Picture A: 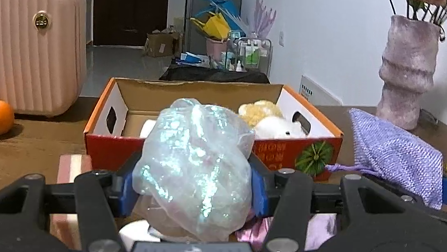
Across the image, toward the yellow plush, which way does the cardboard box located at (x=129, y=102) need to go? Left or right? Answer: right
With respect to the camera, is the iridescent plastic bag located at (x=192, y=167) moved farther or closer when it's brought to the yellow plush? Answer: farther
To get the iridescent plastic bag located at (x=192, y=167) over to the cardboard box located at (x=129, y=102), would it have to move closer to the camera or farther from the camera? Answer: farther
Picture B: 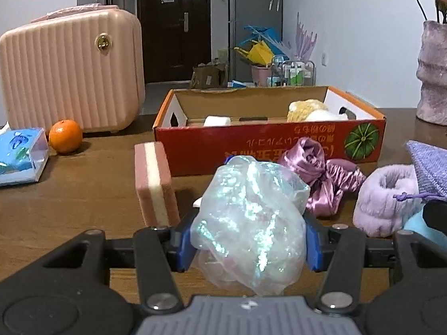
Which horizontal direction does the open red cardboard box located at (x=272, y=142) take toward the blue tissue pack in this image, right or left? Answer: left
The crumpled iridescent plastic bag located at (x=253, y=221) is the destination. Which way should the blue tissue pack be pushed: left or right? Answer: right
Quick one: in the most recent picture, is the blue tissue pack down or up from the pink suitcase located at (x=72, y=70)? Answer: down
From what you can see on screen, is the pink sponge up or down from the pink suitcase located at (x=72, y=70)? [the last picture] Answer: down
